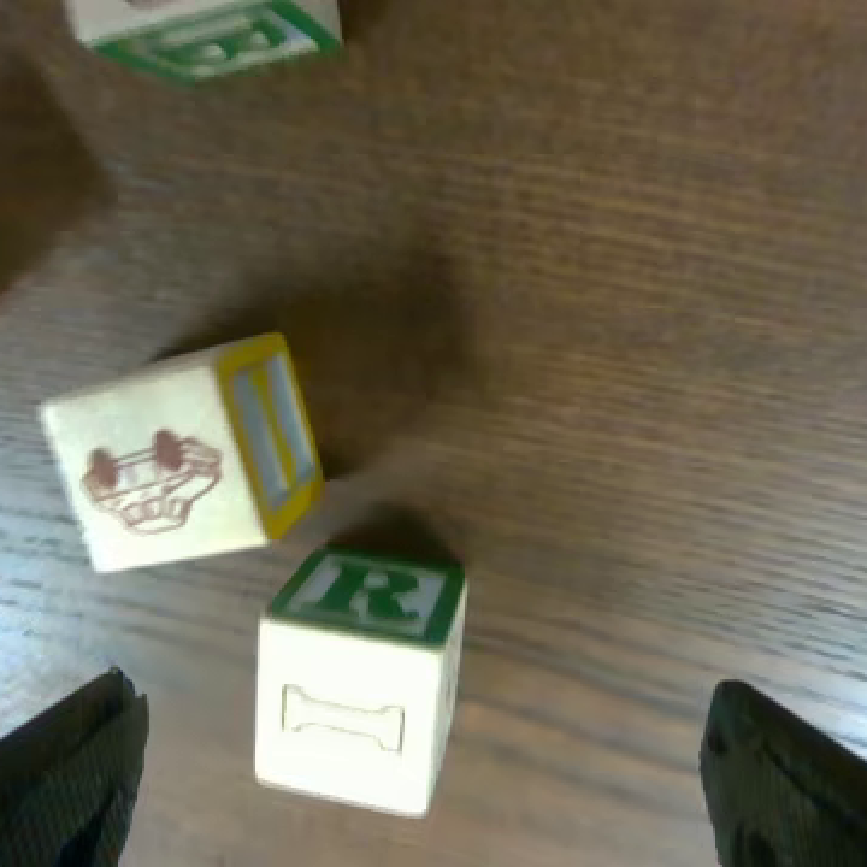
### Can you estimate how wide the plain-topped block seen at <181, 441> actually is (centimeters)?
approximately 4 centimeters

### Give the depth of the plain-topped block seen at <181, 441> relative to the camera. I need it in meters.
approximately 0.12 meters

